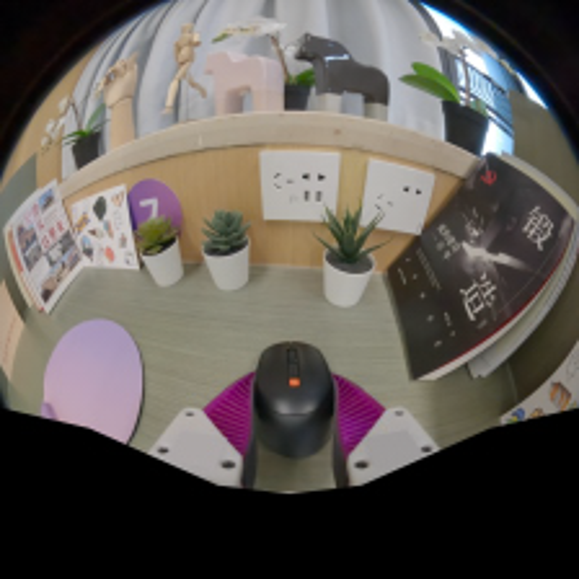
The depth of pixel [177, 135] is 0.204 metres.
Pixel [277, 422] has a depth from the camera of 0.112 metres.
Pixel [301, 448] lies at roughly 0.119 metres from the camera.
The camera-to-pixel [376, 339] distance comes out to 0.234 metres.
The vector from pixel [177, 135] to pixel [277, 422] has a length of 0.310 metres.
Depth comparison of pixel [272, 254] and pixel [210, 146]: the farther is pixel [272, 254].
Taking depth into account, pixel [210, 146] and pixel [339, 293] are 0.233 metres apart.
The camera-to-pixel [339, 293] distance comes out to 0.254 metres.
